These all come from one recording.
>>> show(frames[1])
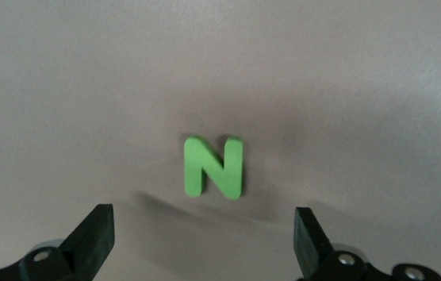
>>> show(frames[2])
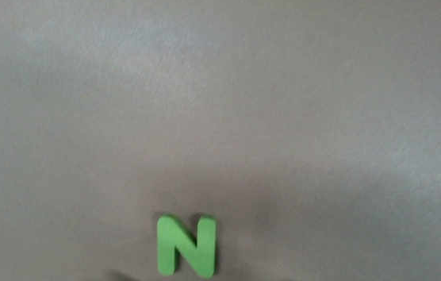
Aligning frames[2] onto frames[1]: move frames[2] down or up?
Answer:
Up
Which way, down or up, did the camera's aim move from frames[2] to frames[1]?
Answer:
Down
